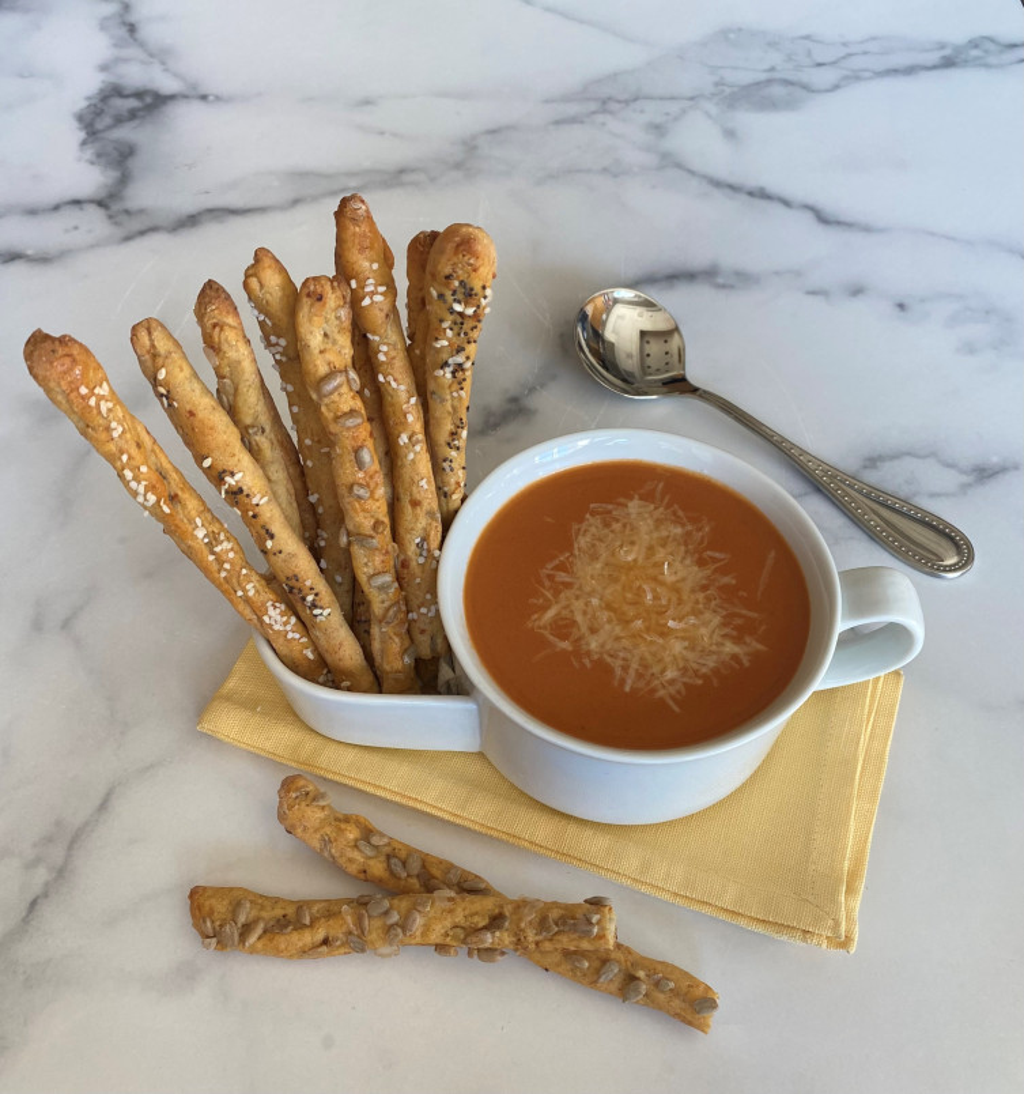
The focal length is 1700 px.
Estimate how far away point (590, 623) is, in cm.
53.1
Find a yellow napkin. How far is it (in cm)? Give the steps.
Location: (683, 860)
Edges: (199, 724), (868, 838)
Apparent size = √((868 - 199)² + (838 - 724)²) = 679 px
Physical size ≈ 21.7 cm
Depth = focal length · physical size / apparent size = 1700 · 21.7 / 679 = 54.3 cm
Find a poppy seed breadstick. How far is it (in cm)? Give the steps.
Location: (396, 419)
Edges: (355, 195), (437, 652)
Apparent size = √((437 - 355)² + (652 - 195)²) = 464 px
Physical size ≈ 14.1 cm
Depth = focal length · physical size / apparent size = 1700 · 14.1 / 464 = 51.7 cm
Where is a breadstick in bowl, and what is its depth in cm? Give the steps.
Location: (356, 474)
Edges: (312, 278), (401, 690)
Apparent size = √((401 - 312)² + (690 - 278)²) = 422 px
Physical size ≈ 12.5 cm
Depth = focal length · physical size / apparent size = 1700 · 12.5 / 422 = 50.4 cm
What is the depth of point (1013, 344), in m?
0.704
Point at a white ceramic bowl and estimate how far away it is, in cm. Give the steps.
Location: (622, 768)
Edges: (312, 724), (915, 593)
Apparent size = √((915 - 312)² + (724 - 593)²) = 617 px
Physical size ≈ 19.3 cm
Depth = focal length · physical size / apparent size = 1700 · 19.3 / 617 = 53.2 cm
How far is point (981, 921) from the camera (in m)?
0.543
